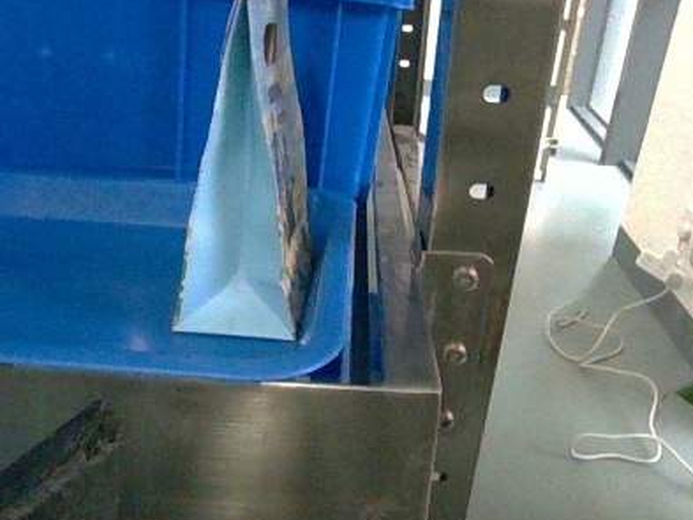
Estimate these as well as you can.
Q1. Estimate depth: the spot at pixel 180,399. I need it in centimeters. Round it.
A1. 26 centimeters

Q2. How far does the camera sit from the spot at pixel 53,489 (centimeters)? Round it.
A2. 8 centimeters

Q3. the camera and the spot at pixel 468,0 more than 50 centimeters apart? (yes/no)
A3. No

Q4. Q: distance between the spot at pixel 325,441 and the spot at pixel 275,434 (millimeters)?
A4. 19 millimeters

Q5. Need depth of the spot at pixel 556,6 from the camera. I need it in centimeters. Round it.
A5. 31 centimeters

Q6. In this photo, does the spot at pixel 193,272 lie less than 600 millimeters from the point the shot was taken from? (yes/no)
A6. Yes

